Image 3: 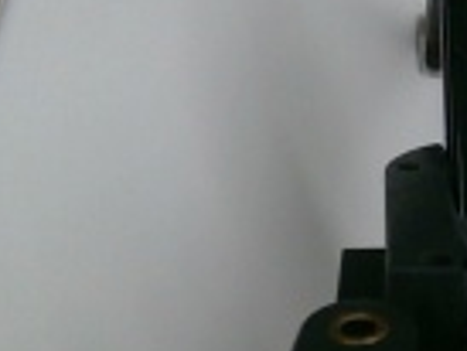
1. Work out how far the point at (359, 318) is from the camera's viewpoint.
approximately 71 mm
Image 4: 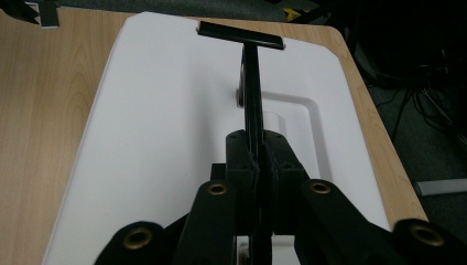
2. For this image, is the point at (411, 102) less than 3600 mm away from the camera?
yes
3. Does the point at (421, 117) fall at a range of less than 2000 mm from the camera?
yes
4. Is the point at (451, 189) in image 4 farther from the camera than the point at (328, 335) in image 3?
yes
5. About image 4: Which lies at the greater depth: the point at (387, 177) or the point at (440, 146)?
the point at (440, 146)
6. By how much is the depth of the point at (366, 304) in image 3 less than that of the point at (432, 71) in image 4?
1306 mm
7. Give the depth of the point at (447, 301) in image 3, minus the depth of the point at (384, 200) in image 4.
-281 mm
